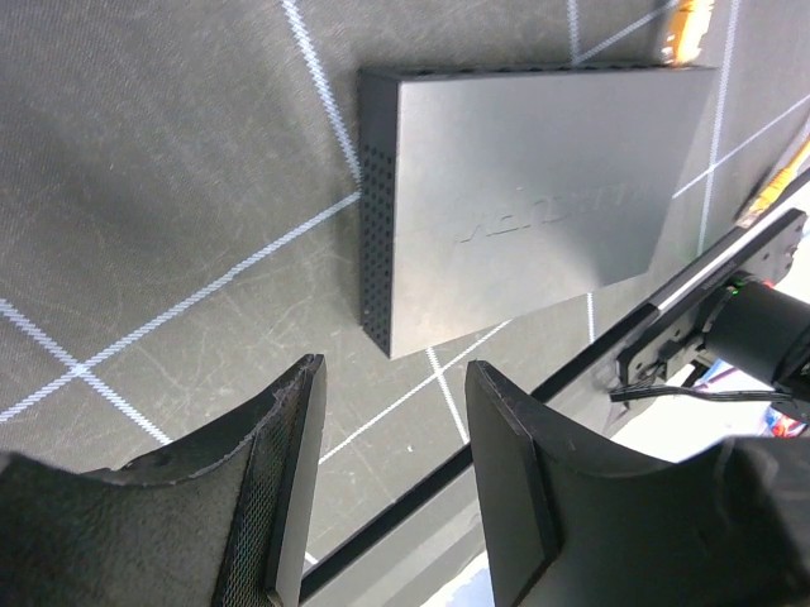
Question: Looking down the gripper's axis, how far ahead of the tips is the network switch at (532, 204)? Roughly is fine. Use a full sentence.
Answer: The approach-axis offset between the TCP and the network switch at (532, 204) is 7cm.

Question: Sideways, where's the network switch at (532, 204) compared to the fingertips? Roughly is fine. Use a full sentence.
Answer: The side-to-side move that centers the gripper on the network switch at (532, 204) is 5cm to the right.

